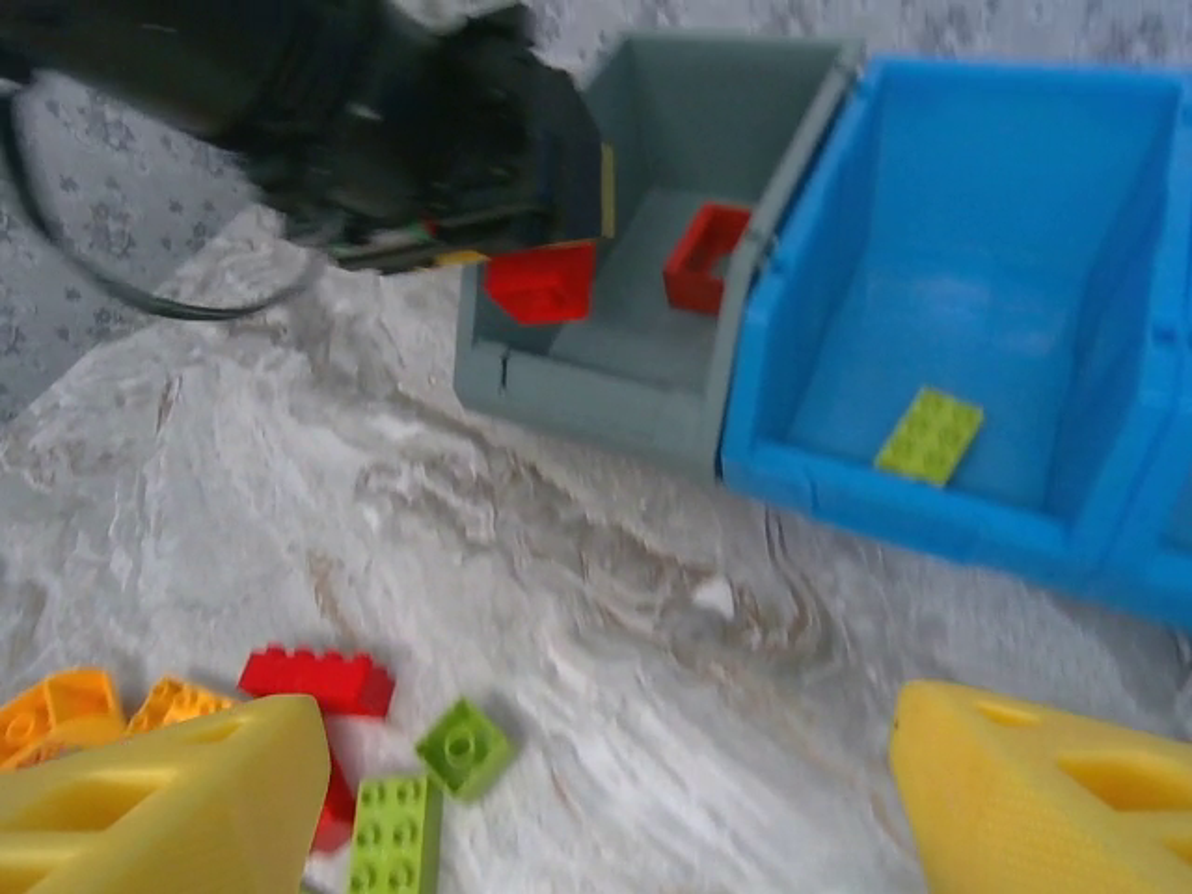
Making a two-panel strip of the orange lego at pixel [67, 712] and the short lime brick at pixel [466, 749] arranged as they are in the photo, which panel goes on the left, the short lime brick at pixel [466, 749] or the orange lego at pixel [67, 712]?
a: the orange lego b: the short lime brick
a
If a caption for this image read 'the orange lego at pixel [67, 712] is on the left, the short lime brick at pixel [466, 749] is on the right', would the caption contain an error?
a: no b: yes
a
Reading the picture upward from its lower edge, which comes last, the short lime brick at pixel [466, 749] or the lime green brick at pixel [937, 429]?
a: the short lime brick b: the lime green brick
b
